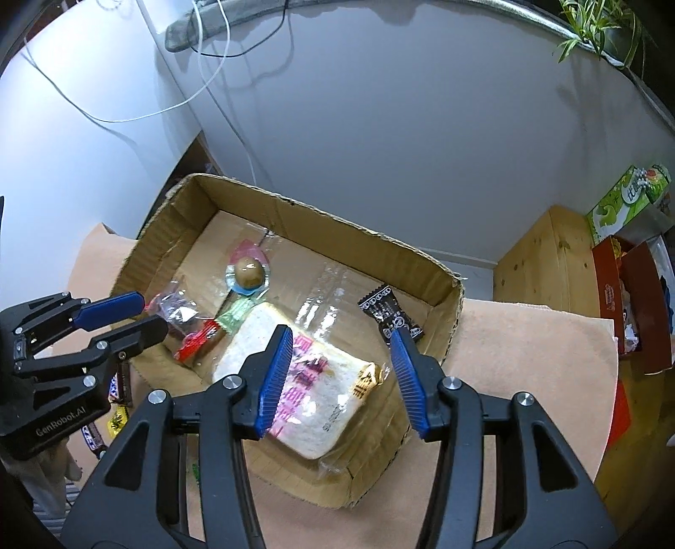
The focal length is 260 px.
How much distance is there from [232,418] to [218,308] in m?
0.173

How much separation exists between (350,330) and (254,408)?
0.137 metres

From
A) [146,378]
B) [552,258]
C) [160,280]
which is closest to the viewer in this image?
[146,378]

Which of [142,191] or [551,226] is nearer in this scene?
[142,191]

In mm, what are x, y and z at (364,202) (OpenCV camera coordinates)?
(74, -188, 747)

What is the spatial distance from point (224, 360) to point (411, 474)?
0.573 feet

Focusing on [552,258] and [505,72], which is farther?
[552,258]

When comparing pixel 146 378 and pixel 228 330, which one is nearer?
pixel 146 378

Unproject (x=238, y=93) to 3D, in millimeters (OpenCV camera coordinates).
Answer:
(-225, -385, 455)

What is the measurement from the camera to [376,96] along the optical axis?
419 millimetres

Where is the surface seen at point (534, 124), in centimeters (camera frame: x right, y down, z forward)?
(38.7, -28.1, 34.8)

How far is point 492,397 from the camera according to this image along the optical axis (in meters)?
0.071

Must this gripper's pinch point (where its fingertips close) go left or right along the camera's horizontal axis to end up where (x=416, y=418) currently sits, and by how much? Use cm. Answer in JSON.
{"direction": "right", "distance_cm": 2.4}

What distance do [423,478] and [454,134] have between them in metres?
0.563

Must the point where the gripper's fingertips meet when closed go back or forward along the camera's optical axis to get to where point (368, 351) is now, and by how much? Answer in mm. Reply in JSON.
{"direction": "forward", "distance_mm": 64}

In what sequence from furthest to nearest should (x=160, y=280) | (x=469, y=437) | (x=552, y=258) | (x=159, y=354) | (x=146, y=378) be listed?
(x=552, y=258) > (x=160, y=280) > (x=159, y=354) > (x=146, y=378) > (x=469, y=437)

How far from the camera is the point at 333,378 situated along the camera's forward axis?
0.156 meters

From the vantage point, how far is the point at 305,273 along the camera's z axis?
22.4 centimetres

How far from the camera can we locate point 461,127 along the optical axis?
428mm

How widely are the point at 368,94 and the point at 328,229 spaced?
15.18 inches

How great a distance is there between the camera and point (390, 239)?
163 millimetres

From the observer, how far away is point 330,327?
0.203 metres

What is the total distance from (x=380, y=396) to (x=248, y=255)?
0.161 metres

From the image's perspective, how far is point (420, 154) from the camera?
52.8 cm

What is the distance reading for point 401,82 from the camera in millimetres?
376

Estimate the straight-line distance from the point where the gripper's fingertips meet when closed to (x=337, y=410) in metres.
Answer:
0.057

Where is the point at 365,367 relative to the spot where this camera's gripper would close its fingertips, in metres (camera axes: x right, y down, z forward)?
(0.016, 0.028, 0.028)
